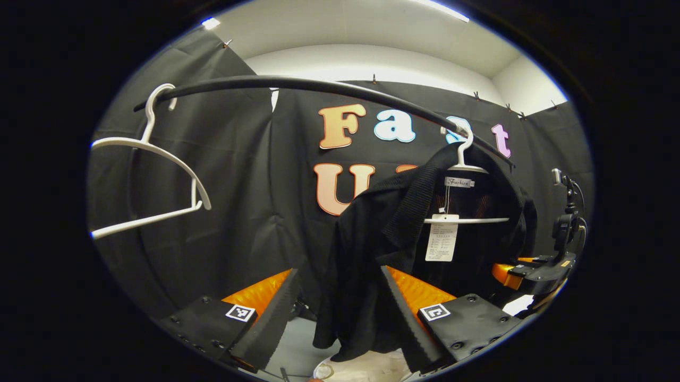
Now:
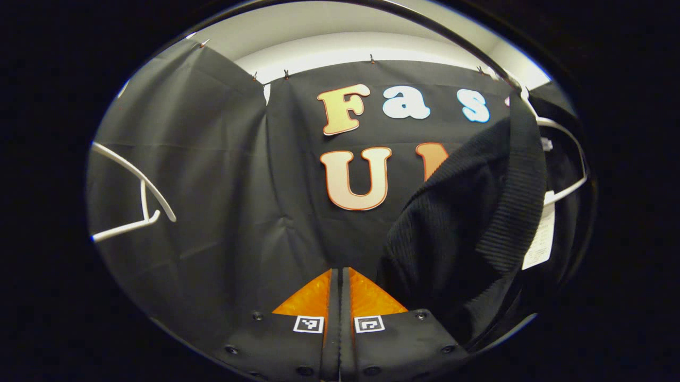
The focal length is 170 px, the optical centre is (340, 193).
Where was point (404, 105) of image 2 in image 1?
[393, 128]
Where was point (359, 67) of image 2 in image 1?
[361, 86]
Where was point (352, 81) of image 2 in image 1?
[352, 100]
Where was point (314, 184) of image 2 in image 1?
[305, 189]
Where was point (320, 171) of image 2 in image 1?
[312, 178]
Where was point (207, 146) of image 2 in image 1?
[220, 146]
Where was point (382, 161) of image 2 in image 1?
[366, 176]
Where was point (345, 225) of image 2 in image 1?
[327, 228]
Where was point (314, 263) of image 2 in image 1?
[297, 258]
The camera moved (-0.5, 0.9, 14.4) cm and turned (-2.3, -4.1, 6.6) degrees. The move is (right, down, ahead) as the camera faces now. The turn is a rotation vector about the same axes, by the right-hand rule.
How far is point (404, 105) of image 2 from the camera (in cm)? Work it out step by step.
In image 1: (393, 128)
Lens distortion: too large to triangulate
Depth by eye ≈ 75.4 cm
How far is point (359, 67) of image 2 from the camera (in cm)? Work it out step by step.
In image 1: (361, 86)
Lens distortion: too large to triangulate
Depth by eye ≈ 82.7 cm
